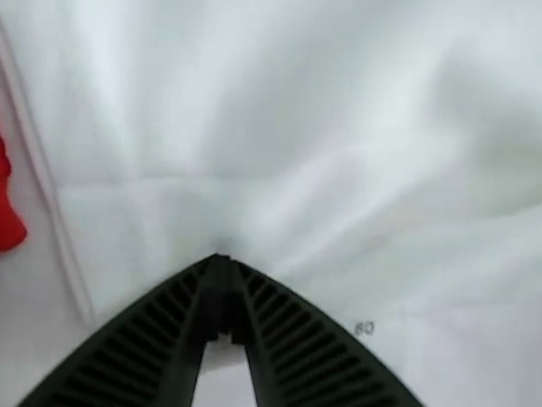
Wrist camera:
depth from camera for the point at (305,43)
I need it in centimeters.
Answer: It's 11.5 cm away.
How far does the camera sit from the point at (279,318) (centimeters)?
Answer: I'd say 10.5 cm.
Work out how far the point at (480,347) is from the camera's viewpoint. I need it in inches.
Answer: Estimated at 5.2 in.
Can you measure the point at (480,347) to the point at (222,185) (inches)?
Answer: Around 3.0 in, point to point.
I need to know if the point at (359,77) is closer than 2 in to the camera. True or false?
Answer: False.
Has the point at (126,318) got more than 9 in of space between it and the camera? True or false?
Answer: False.
